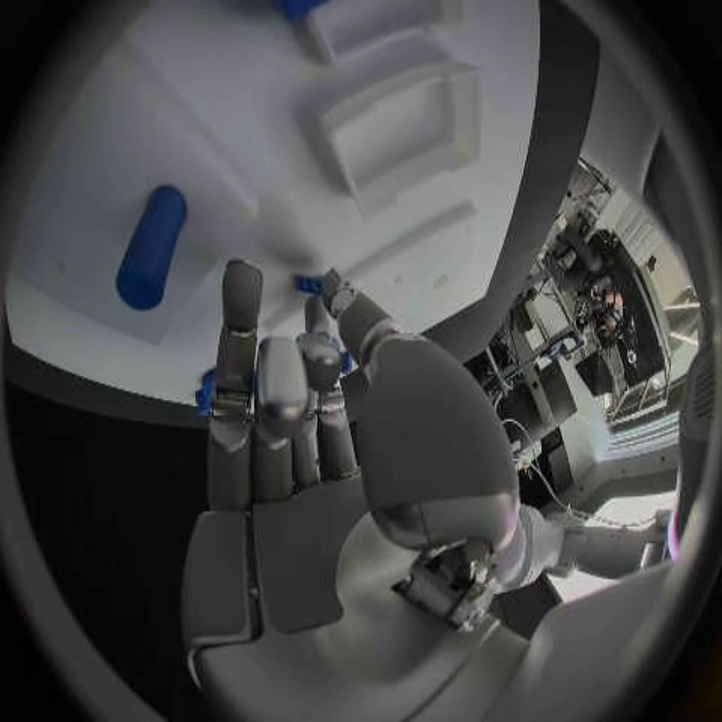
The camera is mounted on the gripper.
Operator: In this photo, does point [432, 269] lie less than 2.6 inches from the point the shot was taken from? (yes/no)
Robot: No.
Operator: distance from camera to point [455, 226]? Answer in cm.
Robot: 12.2 centimeters.
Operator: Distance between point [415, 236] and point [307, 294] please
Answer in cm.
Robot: 8.6 centimeters.
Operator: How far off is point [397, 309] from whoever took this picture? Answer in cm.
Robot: 19.6 centimeters.
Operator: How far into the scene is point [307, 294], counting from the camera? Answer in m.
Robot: 0.147 meters.
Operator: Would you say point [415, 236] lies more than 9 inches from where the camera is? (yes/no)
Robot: No.
